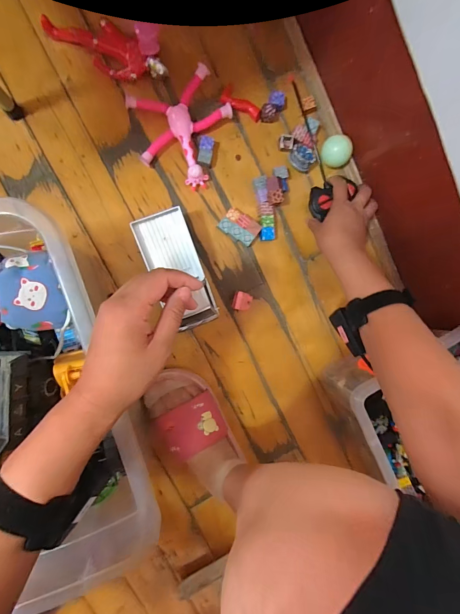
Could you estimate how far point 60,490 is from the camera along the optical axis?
0.234 metres

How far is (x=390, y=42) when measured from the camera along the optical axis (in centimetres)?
38.4

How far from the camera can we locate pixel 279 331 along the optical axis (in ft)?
1.822

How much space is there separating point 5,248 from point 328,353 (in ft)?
1.702

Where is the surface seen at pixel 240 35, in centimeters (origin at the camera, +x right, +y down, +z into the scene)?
(1.7, -45.5, 51.9)

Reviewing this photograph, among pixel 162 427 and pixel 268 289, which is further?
pixel 268 289

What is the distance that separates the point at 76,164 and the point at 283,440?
585mm

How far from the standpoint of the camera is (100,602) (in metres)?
0.553

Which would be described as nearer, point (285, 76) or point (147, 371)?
point (147, 371)

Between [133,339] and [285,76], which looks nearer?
[133,339]

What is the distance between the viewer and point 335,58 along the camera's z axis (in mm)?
481

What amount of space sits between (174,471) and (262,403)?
0.194 meters

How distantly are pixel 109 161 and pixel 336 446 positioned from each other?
24.92 inches

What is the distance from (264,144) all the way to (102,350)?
1.468 ft

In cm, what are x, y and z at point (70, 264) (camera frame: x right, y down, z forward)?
(-15.1, -4.0, 29.4)

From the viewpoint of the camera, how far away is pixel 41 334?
39.6 cm

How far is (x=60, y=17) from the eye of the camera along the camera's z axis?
0.486 m

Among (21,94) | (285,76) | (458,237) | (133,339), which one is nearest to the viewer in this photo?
(133,339)

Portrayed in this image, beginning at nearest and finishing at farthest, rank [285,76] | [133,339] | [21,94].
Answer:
[133,339] < [21,94] < [285,76]

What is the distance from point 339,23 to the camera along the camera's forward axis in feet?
1.455

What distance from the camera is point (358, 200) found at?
0.482 meters

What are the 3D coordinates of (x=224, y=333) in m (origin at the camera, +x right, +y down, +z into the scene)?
(-0.010, 0.045, 0.541)

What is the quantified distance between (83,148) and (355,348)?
0.511 m
